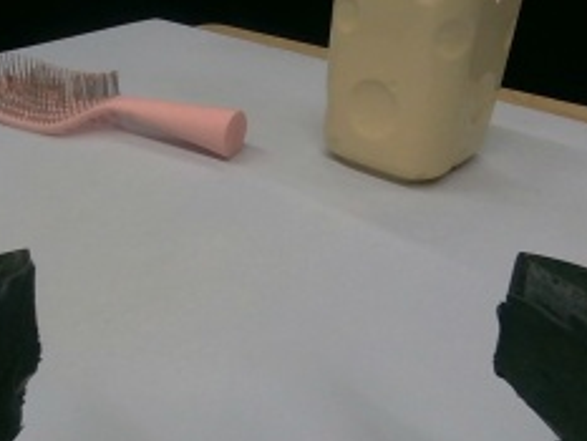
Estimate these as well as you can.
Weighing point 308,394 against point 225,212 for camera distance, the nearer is point 308,394.
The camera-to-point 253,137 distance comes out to 39.1 cm.
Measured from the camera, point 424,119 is 30.9 cm away.
